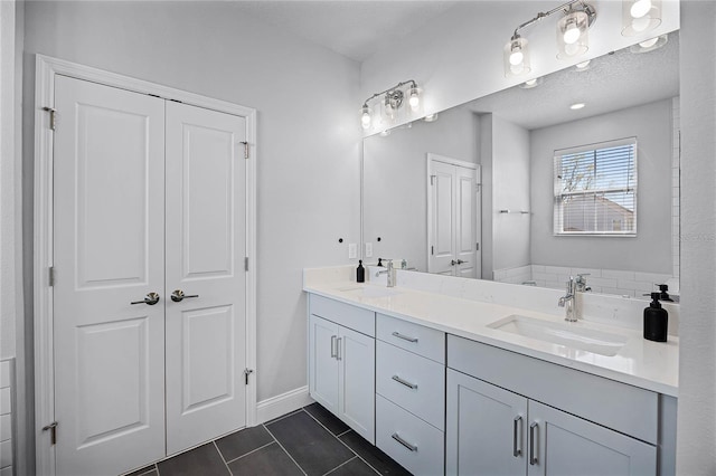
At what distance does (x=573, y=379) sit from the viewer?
3.62 ft

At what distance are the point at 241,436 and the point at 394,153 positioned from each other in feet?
7.24

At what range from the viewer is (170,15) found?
191 centimetres

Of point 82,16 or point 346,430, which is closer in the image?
point 82,16

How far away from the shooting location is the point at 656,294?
131 centimetres

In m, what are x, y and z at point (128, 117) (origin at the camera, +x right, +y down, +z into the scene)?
(-1.23, -0.64, 1.78)

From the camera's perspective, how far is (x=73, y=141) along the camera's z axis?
1.63m

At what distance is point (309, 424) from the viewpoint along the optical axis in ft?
7.39

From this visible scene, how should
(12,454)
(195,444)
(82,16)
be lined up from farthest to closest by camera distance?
1. (195,444)
2. (82,16)
3. (12,454)

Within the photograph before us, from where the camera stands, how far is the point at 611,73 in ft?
4.88

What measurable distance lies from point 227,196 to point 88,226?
717 mm

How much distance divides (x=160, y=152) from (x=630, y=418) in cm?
234

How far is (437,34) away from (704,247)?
1996mm

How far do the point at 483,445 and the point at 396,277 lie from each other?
1.32 metres

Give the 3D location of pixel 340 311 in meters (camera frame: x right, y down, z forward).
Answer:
(-0.11, 0.47, 2.14)

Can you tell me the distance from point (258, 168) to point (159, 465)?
6.02 ft

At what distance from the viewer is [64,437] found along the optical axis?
5.33ft

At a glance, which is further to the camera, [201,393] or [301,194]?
[301,194]

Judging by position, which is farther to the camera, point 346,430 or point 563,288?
point 346,430

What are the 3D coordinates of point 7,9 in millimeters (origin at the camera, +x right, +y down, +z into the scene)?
(-1437, -937, 1367)

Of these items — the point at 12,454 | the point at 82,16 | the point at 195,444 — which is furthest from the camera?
the point at 195,444

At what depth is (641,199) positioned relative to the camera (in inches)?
56.0

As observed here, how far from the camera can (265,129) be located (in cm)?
229
